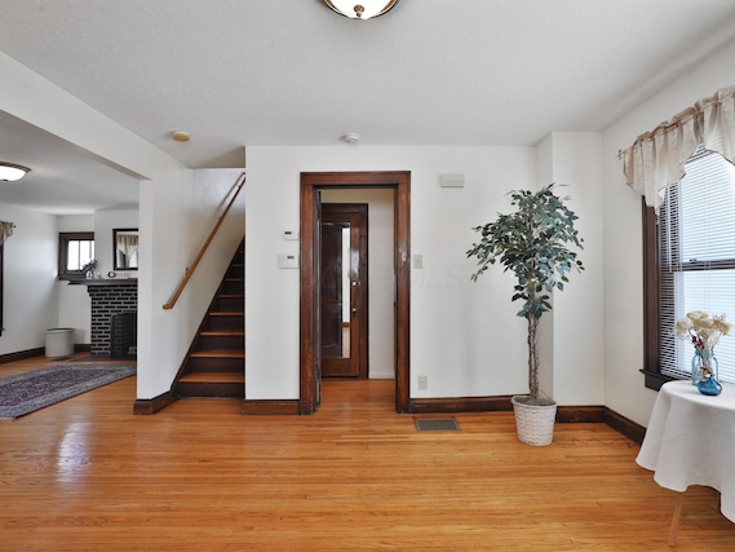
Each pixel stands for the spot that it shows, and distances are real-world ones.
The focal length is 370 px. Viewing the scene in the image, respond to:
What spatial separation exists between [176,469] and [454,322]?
2375 millimetres

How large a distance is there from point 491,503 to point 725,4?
2.71 m

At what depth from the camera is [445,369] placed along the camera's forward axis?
3407mm

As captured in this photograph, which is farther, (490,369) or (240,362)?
(240,362)

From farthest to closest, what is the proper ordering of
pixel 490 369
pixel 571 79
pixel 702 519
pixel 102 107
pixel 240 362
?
pixel 240 362 → pixel 490 369 → pixel 102 107 → pixel 571 79 → pixel 702 519

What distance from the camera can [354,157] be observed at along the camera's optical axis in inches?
137

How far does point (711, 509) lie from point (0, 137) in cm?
583

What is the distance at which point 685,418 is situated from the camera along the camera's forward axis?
5.16 ft

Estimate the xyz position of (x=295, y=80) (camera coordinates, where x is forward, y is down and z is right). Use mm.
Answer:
(2380, -1232, -451)

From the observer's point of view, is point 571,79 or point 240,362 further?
point 240,362

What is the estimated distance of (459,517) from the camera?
1.89 m

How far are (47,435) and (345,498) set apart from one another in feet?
8.51

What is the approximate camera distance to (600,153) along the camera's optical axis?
3.11 metres

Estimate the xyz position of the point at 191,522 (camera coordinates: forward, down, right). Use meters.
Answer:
(1.91, 1.23, -0.87)

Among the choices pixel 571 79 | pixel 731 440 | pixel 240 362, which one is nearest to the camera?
pixel 731 440

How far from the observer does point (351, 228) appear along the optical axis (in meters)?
4.73

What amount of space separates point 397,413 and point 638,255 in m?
2.35

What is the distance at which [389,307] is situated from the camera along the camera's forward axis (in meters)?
4.69

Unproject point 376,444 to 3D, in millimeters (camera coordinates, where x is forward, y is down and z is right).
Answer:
(2779, 1246, 73)

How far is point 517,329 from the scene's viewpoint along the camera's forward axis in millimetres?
3381

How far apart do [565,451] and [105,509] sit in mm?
2831

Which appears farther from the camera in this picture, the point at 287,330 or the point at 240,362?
the point at 240,362

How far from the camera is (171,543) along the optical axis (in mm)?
1759
